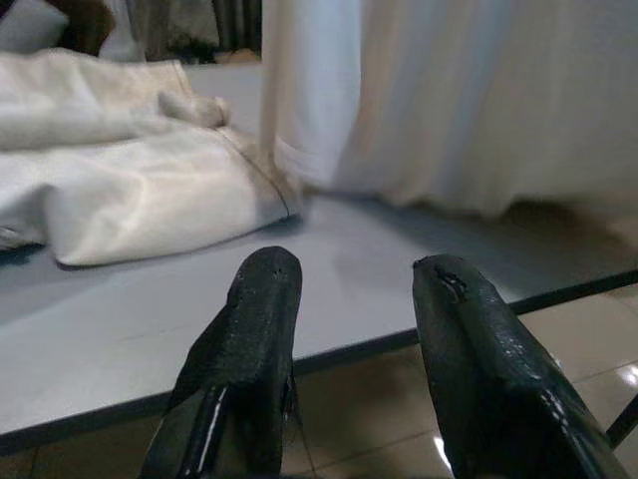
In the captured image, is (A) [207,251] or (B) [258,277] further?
(A) [207,251]

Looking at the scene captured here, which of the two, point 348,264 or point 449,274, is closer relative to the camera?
point 449,274

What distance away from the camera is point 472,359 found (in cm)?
6.5

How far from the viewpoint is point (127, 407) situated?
0.574ft

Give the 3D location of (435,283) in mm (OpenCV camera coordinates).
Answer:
(23, 9, 84)

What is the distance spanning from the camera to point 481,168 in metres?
0.276

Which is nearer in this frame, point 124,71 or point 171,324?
point 171,324

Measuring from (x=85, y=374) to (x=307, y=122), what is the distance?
0.564 feet

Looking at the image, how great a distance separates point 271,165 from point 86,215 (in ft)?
0.432

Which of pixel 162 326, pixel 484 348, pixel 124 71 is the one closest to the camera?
pixel 484 348

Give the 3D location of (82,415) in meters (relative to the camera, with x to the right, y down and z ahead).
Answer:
(-0.102, 0.075, 0.171)

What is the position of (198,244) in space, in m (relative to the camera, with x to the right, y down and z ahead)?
(-0.078, 0.004, 0.258)

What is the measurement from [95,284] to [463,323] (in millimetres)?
220

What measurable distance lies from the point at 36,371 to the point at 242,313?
172mm

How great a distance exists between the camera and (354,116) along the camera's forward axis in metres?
0.261

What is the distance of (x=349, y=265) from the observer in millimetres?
252

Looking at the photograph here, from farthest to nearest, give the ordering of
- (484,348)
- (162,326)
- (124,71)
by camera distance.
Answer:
(124,71)
(162,326)
(484,348)

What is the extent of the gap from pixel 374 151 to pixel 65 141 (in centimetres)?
22.1

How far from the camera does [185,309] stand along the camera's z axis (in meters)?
0.217

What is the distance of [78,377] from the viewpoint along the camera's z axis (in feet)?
0.601

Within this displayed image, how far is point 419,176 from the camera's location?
0.949 feet

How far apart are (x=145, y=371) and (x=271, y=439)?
0.143 meters

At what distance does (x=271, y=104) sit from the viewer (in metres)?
0.260
